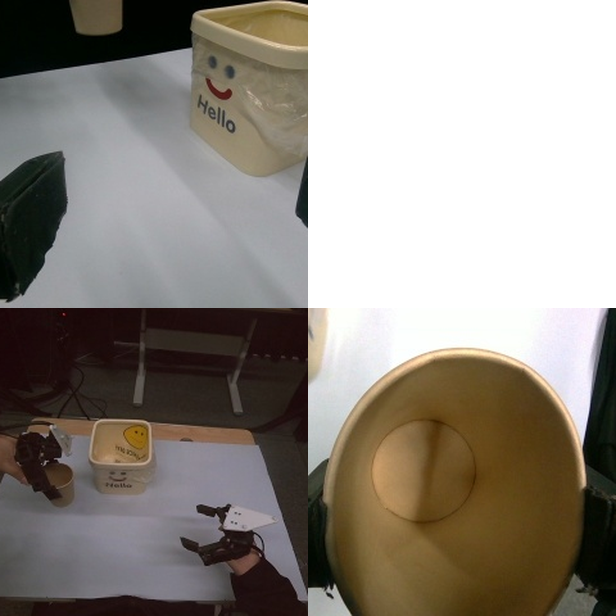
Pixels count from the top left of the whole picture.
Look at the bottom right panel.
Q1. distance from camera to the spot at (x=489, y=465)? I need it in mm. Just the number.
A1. 114

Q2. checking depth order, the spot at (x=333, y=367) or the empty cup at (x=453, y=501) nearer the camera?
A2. empty cup at (x=453, y=501)

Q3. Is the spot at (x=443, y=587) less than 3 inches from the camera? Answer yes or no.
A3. No

